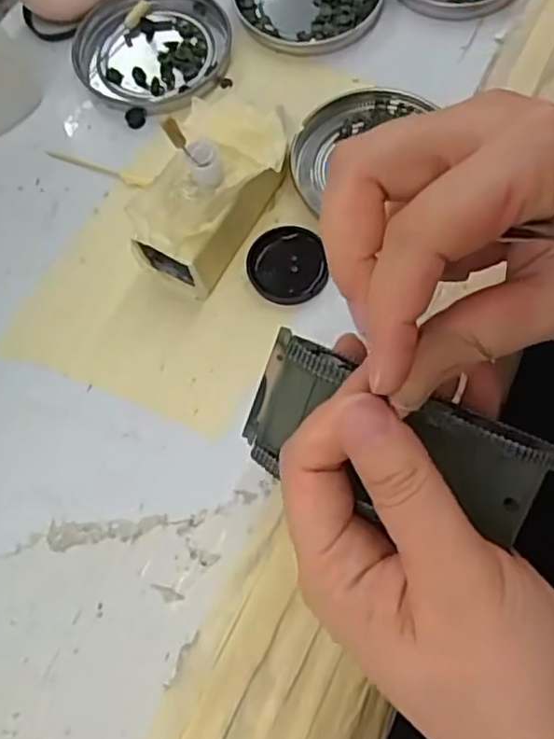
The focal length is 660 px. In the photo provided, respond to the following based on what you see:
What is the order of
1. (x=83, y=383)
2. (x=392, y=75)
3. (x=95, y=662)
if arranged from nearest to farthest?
(x=95, y=662), (x=83, y=383), (x=392, y=75)

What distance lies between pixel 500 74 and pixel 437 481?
236 mm

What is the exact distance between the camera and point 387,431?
181 mm

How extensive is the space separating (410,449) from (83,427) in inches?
6.04

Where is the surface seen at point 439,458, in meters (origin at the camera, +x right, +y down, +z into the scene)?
(0.051, 0.026, 0.202)

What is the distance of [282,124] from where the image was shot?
28.1 cm

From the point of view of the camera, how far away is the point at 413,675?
178mm

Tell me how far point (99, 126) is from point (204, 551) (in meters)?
0.21

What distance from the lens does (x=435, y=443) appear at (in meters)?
0.20

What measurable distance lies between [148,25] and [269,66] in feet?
0.23

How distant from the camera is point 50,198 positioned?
1.058ft

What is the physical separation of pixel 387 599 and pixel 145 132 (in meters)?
0.25

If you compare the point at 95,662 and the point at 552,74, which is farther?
the point at 552,74

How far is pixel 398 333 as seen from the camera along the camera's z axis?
168 millimetres

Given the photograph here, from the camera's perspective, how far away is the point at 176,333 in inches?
11.50

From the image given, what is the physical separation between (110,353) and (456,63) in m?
0.22

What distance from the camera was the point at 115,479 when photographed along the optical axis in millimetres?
274

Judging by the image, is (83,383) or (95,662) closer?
(95,662)

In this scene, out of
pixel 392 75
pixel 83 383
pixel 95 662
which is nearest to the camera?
pixel 95 662

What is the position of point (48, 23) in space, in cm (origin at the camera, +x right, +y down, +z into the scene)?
(-11.9, -18.5, 35.1)

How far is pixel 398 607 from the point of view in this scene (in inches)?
7.24

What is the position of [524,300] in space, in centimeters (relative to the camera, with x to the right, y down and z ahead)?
(7.0, -2.0, 18.0)
